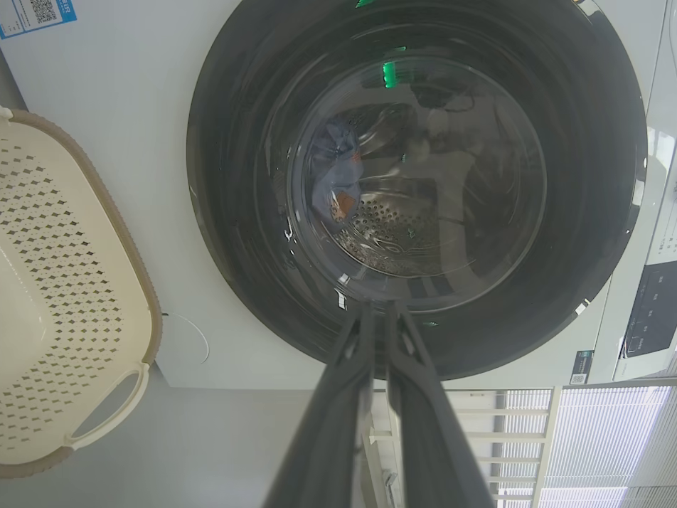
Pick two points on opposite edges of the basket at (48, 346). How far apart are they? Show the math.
Physical size ≈ 29.7 cm
Endpoints: (48, 121), (48, 468)
Size in the image = 468 - 121 = 347 px
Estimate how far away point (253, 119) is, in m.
0.326
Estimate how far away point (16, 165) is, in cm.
30.9
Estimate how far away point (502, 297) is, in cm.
41.1
